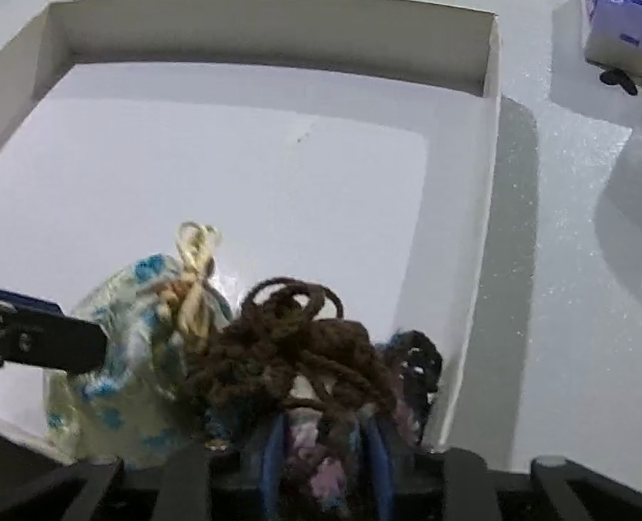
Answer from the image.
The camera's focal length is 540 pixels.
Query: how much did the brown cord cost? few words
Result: Can't tell from the photo
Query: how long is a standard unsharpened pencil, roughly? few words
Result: About 19 cm
Query: distance camera the surface at [317, 151]
Result: That's 274mm.
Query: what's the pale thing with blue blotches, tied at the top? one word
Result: Pouch
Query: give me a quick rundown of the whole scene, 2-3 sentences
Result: A shallow white box sits on a pale, glossy surface, with small patterned fabric bundles at its near end. One is cream and blue with a pale tie, and next to it is a tangle of dark brown cord over multicolored fabric. Dark gripper parts show along the bottom and left edges, and part of a purple and white object is at the top right.
